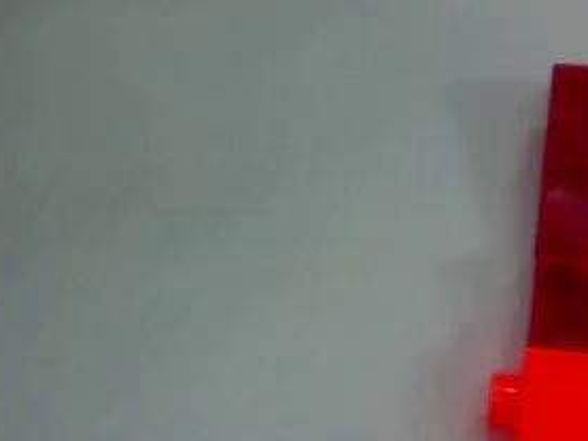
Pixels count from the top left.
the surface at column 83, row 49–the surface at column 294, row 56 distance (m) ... 0.04
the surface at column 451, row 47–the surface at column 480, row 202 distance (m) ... 0.03
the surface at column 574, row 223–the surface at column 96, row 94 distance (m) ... 0.09
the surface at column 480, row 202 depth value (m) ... 0.23
